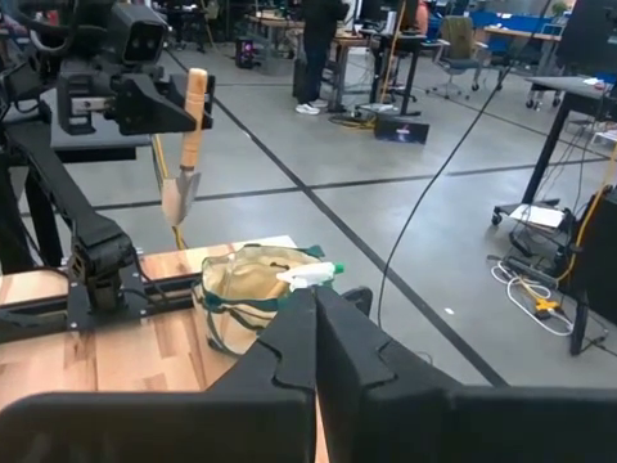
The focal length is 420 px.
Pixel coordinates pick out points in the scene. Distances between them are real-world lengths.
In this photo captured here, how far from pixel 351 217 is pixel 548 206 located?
1.398m

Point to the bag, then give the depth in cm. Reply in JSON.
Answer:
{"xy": [248, 295], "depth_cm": 59.1}

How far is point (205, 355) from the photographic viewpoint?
2.090ft

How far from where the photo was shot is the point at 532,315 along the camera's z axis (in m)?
2.242

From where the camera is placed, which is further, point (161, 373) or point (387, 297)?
point (387, 297)

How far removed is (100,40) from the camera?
1.367 feet

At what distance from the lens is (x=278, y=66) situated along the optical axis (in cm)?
664.1

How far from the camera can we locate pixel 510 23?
21.624ft

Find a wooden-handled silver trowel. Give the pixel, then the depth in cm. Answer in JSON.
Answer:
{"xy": [187, 162], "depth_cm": 40.9}

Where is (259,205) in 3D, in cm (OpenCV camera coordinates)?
(-36.2, -18.8, 298.0)

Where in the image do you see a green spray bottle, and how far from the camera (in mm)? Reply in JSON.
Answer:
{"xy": [307, 272], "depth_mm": 589}

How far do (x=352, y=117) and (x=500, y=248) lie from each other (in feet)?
8.826

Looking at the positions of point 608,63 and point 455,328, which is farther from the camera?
point 608,63

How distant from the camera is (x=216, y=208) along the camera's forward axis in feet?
9.364

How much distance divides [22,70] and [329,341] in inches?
25.72

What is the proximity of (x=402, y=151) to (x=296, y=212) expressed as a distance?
1843mm

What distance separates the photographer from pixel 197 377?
1.967 feet

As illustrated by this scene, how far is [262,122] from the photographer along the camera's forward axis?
15.358 feet

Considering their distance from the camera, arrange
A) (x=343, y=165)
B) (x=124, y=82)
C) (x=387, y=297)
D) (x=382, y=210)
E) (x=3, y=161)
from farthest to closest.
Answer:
(x=343, y=165) > (x=382, y=210) > (x=387, y=297) > (x=3, y=161) > (x=124, y=82)

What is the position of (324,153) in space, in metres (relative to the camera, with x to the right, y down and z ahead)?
(0.143, -0.742, 4.017)
